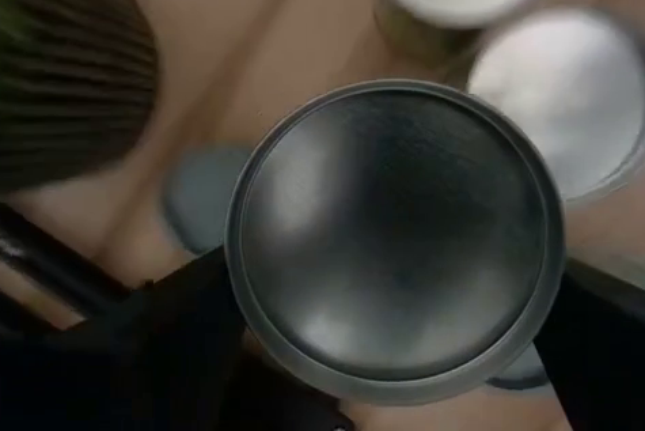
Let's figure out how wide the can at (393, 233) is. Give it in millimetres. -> Best guess: 68 millimetres.
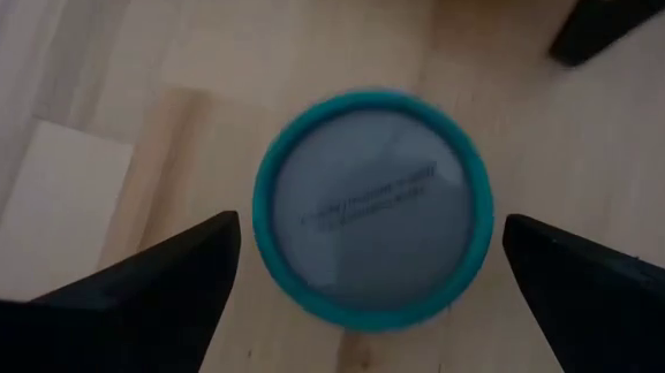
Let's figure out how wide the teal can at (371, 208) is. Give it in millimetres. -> Best guess: 64 millimetres.
